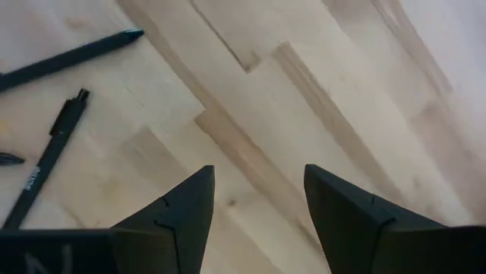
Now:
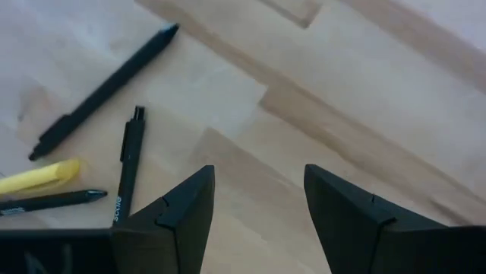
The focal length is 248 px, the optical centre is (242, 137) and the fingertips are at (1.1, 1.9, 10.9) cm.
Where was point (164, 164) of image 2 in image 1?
[93, 146]
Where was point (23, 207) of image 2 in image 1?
out of view
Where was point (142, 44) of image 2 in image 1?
[104, 35]
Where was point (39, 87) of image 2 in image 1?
out of view
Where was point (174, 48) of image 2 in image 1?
[133, 49]
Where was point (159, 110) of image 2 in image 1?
[102, 98]
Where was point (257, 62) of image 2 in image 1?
[202, 85]
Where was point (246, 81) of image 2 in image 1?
[188, 97]
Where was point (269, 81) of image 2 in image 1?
[208, 103]
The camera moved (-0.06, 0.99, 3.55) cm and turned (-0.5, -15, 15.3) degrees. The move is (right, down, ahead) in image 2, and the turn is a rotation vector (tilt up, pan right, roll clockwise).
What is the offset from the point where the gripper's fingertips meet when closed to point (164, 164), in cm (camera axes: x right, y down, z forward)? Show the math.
Match in image 1: (93, 146)
Lens distortion: small, but the shift is too small to rely on once the turn is undone
Depth by eye ≈ 17.6 cm
Right of the camera = (x − centre x) × depth / focal length = (164 − 242) × 17.6 / 248 = -5.5 cm
Down from the camera = (y − centre y) × depth / focal length = (164 − 137) × 17.6 / 248 = 1.9 cm
From the fingertips = (right, down, depth) − fingertips = (-5.5, 1.9, 17.6) − (1.1, 1.9, 10.9) = (-6.6, 0.0, 6.7) cm
Would closing now pinch that exact spot? no
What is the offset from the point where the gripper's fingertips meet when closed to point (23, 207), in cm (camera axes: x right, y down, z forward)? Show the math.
Match in image 1: out of view, so can't triangulate
Depth by eye ≈ 18.2 cm
Right of the camera ≈ -16.3 cm
Down from the camera ≈ 5.2 cm
From the fingertips = (right, down, depth) − fingertips = (-16.3, 5.2, 18.2) − (1.1, 1.9, 10.9) = (-17.4, 3.3, 7.3) cm
Would closing now pinch that exact spot? no
